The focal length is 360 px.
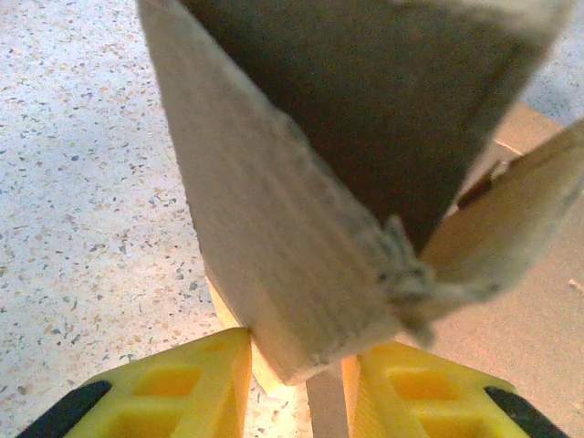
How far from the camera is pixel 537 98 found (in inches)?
11.47

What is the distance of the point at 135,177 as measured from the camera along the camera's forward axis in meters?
0.177

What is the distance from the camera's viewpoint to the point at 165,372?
71 millimetres

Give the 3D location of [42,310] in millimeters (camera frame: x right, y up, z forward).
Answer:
(-99, -37, 140)

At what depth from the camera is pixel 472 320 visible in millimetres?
178

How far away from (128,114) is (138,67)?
39mm

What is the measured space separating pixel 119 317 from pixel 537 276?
0.217 metres

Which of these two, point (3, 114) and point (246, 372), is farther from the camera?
point (3, 114)

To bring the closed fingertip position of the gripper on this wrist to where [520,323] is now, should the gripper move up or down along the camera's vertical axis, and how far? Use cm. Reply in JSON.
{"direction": "down", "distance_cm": 2.0}

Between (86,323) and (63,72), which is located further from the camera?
(63,72)

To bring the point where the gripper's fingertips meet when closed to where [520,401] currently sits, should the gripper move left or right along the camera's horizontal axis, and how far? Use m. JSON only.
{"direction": "right", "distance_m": 0.037}

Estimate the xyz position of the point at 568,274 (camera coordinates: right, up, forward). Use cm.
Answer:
(16.1, -3.3, 20.5)

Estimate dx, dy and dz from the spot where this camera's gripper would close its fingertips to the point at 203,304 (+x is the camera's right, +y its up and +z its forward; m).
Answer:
(-0.040, -0.003, 0.061)

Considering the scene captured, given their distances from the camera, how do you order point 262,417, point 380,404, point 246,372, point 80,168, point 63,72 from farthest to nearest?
point 63,72, point 80,168, point 262,417, point 246,372, point 380,404

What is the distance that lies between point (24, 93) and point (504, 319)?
0.916 feet

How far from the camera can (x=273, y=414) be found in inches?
5.47

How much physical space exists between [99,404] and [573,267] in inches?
9.83

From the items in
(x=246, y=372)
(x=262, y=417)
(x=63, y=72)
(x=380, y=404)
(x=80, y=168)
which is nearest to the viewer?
(x=380, y=404)

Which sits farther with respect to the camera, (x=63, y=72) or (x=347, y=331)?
(x=63, y=72)

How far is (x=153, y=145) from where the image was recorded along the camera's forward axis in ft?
0.620

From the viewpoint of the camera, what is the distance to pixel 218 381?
65 millimetres

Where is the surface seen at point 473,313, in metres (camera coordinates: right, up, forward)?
(0.092, -0.048, 0.180)

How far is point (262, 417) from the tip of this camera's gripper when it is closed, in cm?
6.4

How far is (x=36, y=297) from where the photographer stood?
0.141 meters

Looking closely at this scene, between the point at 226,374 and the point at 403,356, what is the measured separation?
0.036m

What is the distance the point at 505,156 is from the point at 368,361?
21.4 centimetres

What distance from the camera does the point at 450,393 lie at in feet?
0.208
